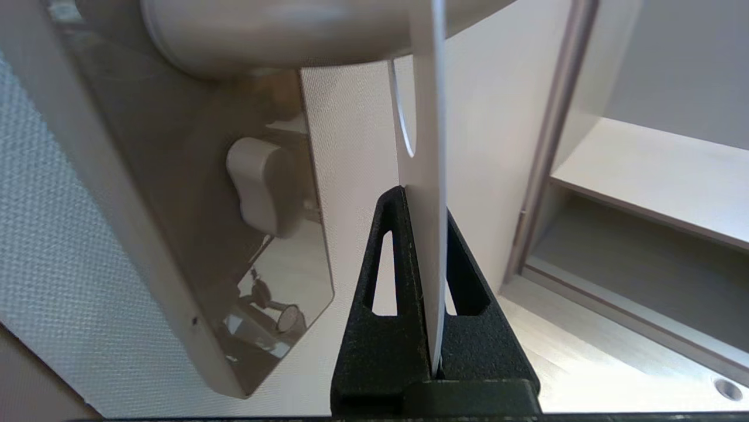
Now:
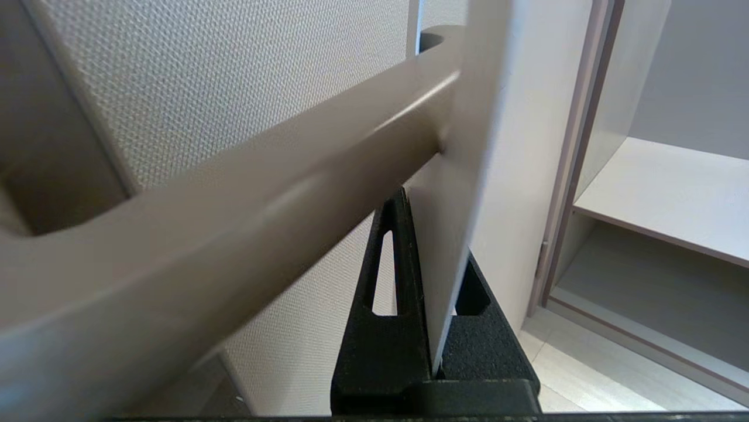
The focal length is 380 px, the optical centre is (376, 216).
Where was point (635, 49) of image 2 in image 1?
[612, 32]
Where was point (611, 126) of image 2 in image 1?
[587, 106]
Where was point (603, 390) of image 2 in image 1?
[569, 346]
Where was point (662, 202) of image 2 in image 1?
[630, 177]
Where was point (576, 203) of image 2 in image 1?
[553, 174]
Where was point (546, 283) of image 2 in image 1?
[523, 250]
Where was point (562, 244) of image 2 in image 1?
[539, 214]
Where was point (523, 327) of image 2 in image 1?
[500, 292]
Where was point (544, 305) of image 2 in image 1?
[520, 272]
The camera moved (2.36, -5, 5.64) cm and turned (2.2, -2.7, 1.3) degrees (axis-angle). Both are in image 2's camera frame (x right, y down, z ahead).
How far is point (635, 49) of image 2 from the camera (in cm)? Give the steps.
Match in image 1: (612, 32)
Lens distortion: small
Corrected for the turn = (612, 32) rotated by (-2.2, 2.7, -1.3) degrees = (629, 39)
Shift in y = 39 - 49 = -10 px
Pixels from centre = 39 - 216 = -177 px
Depth = (focal length × move down - pixels from centre × move ahead) / shift = (380 × (-5) - (-177) × 5.64) / (-10) = (-1900 - (-998.28)) / (-10) = -901.72 / (-10) = 90.2 cm
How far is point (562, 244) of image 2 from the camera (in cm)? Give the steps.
Match in image 1: (539, 214)
Lens distortion: small
Corrected for the turn = (539, 214) rotated by (-2.2, 2.7, -1.3) degrees = (561, 225)
Shift in y = 225 - 244 = -19 px
Pixels from centre = 225 - 216 = 9 px
Depth = (focal length × move down - pixels from centre × move ahead) / shift = (380 × (-5) - 9 × 5.64) / (-19) = (-1900 - 50.76) / (-19) = -1950.76 / (-19) = 102.7 cm
